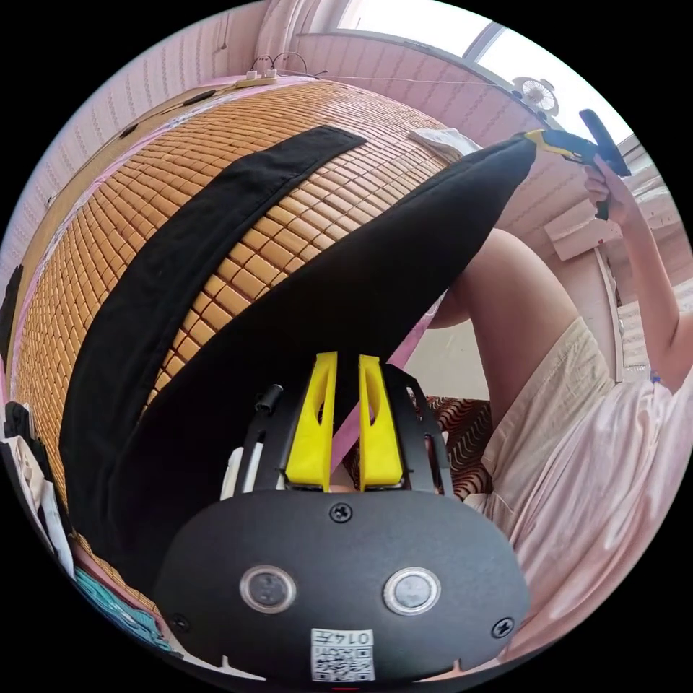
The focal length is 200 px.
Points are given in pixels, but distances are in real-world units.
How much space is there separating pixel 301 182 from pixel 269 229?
0.089 metres

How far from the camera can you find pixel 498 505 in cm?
14.7

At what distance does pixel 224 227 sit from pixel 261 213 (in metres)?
0.044

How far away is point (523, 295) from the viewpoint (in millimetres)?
187

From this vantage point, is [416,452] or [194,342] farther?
[194,342]

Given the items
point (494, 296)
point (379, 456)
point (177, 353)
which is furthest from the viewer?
point (494, 296)

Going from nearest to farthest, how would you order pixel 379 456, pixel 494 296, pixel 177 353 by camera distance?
pixel 379 456, pixel 177 353, pixel 494 296

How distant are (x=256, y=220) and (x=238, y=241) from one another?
3.2 cm

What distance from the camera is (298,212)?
19.4 centimetres

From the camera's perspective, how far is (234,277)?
0.567 feet

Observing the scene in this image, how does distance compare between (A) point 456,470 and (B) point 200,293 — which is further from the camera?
(A) point 456,470

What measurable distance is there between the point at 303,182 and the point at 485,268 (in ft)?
0.893

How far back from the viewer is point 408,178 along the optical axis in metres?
0.240

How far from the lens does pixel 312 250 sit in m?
0.192

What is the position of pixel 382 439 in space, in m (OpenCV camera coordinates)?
(0.013, 0.032, 0.072)

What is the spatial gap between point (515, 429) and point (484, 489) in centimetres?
9.9

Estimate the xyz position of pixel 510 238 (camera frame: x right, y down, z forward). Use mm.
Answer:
(238, -169, 211)

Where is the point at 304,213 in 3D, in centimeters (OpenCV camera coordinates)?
(-4.9, -15.9, 19.5)

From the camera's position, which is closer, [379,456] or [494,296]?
[379,456]

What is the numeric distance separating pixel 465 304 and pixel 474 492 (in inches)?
11.30

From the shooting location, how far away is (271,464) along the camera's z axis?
0.061 meters

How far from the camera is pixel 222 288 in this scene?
170mm

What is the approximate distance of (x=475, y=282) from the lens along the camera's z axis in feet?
0.837
